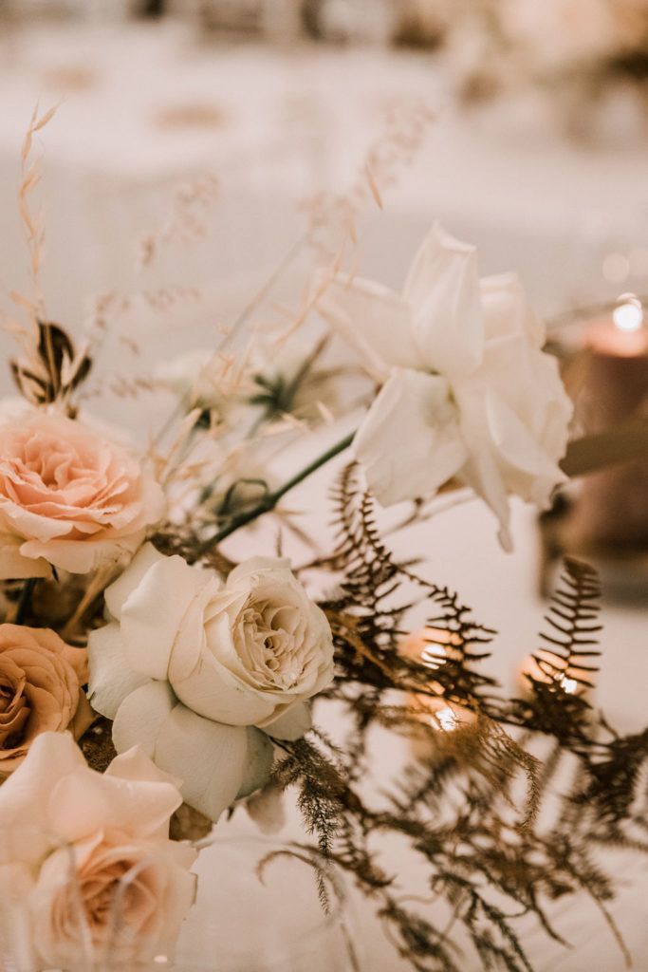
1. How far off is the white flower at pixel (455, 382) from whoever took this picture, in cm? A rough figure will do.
62 centimeters
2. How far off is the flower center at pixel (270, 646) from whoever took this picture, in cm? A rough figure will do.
57 centimeters
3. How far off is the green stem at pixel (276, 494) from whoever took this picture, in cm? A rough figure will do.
65 centimeters
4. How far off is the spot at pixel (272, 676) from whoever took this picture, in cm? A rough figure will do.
55 centimeters
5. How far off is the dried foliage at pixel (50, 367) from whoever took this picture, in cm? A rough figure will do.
66 centimeters
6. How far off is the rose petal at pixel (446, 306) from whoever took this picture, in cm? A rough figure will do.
62 centimeters
